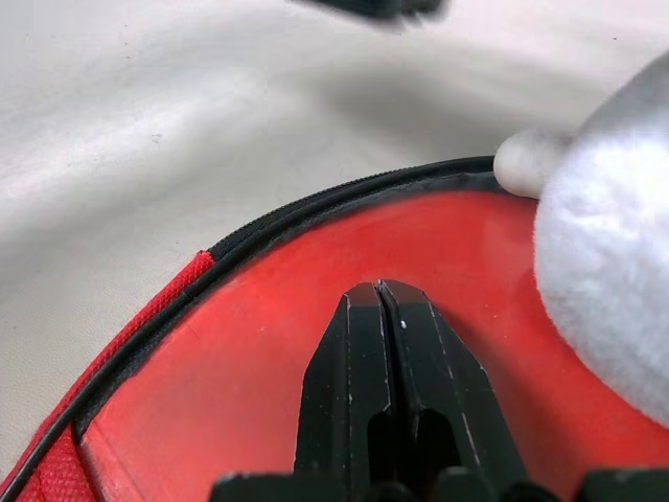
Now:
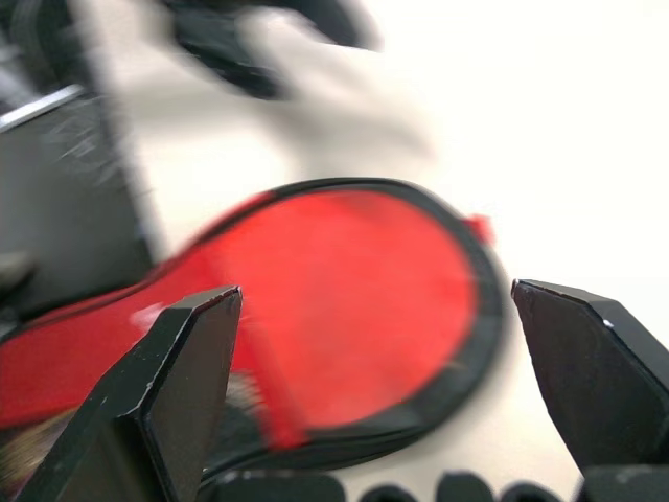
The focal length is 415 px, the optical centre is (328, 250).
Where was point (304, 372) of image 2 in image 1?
out of view
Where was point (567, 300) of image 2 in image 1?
on the gripper
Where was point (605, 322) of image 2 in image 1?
on the gripper
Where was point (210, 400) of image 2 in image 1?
on the gripper
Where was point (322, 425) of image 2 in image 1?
out of view
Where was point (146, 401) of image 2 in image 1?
on the gripper
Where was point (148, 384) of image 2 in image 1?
on the gripper
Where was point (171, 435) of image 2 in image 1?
on the gripper
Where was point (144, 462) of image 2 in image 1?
on the gripper
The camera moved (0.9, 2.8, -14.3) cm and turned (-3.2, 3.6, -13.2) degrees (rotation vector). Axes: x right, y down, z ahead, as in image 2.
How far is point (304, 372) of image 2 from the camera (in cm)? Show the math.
In image 1: out of view, so can't triangulate
Depth by eye ≈ 20.4 cm
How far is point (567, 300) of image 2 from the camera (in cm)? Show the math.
In image 1: it moves with the camera, so can't triangulate
Depth by eye ≈ 8.1 cm
